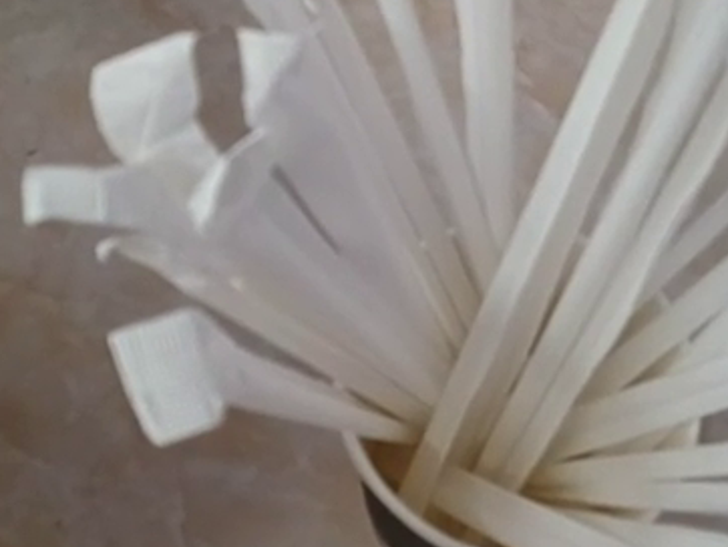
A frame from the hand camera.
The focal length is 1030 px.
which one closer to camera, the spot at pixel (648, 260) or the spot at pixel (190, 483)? The spot at pixel (648, 260).
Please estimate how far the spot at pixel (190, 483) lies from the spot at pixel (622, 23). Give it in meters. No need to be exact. 0.22 m.
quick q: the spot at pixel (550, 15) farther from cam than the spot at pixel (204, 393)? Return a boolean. True
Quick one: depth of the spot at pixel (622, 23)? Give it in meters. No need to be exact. 0.18 m.
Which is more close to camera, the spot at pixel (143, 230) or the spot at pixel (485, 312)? The spot at pixel (143, 230).
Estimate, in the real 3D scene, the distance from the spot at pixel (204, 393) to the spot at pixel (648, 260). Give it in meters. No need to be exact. 0.11 m.
